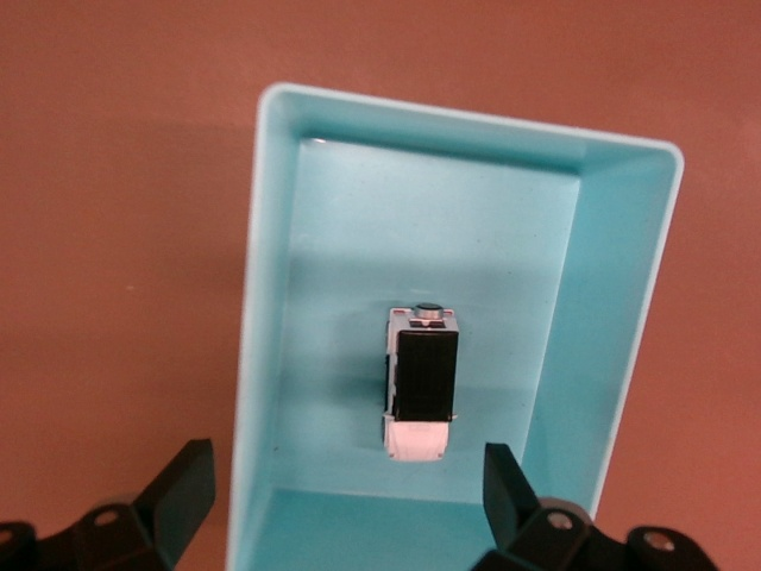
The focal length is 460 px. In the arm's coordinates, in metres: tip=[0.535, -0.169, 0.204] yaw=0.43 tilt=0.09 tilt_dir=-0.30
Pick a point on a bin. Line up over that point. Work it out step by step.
Bin: pixel (253, 297)
Spot straight below the gripper: (350, 319)
Offset right in the image ≈ -0.055 m
Offset up in the image ≈ 0.036 m
Image right, in the arm's axes = (cos(yaw), sin(yaw)) = (cos(0.43), sin(0.43)) = (0.909, 0.417)
Image up, in the arm's axes = (-sin(yaw), cos(yaw)) = (-0.417, 0.909)
Move = offset right * image right + offset up * image up = -0.055 * (0.909, 0.417) + 0.036 * (-0.417, 0.909) = (-0.065, 0.010) m
Target = tip + move = (0.535, -0.169) + (-0.065, 0.010) = (0.470, -0.159) m
Length of the move = sqrt((-0.065)^2 + 0.010^2) = 0.066 m
Lined up already (within 0.02 m)? 0.066 >= 0.02, so no
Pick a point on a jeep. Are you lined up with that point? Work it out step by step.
Jeep: pixel (421, 382)
Spot straight below the gripper: (350, 319)
Offset right in the image ≈ 0.049 m
Offset up in the image ≈ -0.033 m
Image right, in the arm's axes = (cos(yaw), sin(yaw)) = (cos(0.43), sin(0.43)) = (0.909, 0.417)
Image up, in the arm's axes = (-sin(yaw), cos(yaw)) = (-0.417, 0.909)
Move = offset right * image right + offset up * image up = 0.049 * (0.909, 0.417) + (-0.033) * (-0.417, 0.909) = (0.058, -0.010) m
Target = tip + move = (0.535, -0.169) + (0.058, -0.010) = (0.593, -0.179) m
Length of the move = sqrt(0.058^2 + (-0.010)^2) = 0.059 m
Lined up (within 0.02 m)? 0.059 >= 0.02, so no
